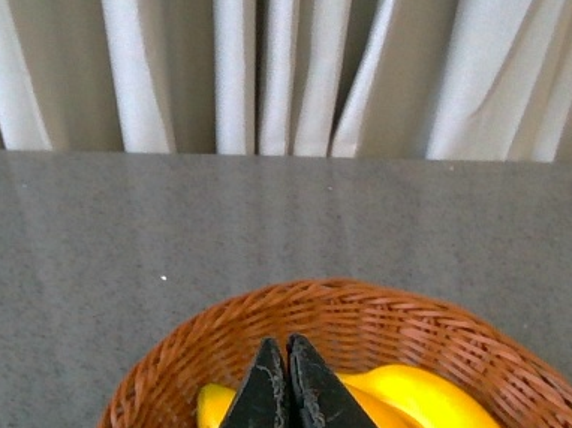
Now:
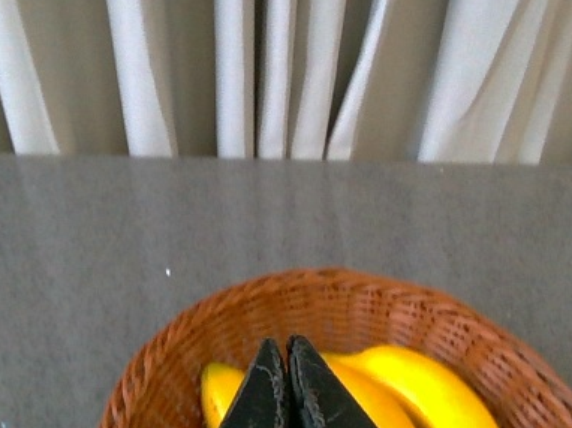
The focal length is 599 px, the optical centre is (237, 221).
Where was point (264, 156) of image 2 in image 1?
[265, 153]
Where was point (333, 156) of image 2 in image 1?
[337, 153]
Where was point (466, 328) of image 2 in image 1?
[484, 347]
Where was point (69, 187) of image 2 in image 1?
[61, 186]
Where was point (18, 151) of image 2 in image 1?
[9, 147]
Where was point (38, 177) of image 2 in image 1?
[29, 174]
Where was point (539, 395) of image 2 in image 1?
[565, 424]
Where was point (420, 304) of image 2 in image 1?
[433, 320]
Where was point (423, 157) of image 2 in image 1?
[431, 155]
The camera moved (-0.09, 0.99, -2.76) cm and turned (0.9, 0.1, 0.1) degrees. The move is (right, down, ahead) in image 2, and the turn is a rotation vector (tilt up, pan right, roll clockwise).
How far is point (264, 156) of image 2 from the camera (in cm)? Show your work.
Match in image 1: (265, 153)
Lens distortion: small
Without the rotation = (265, 153) rotated by (-0.9, -0.1, -0.1) degrees = (264, 162)
Disparity in y = 162 - 156 = 6 px, too small to triangulate
Depth by eye ≈ 66.8 cm
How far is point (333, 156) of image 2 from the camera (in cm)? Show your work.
Match in image 1: (337, 153)
Lens distortion: small
Without the rotation = (337, 153) rotated by (-0.9, -0.1, -0.1) degrees = (336, 162)
Disparity in y = 162 - 156 = 6 px, too small to triangulate
Depth by eye ≈ 65.4 cm
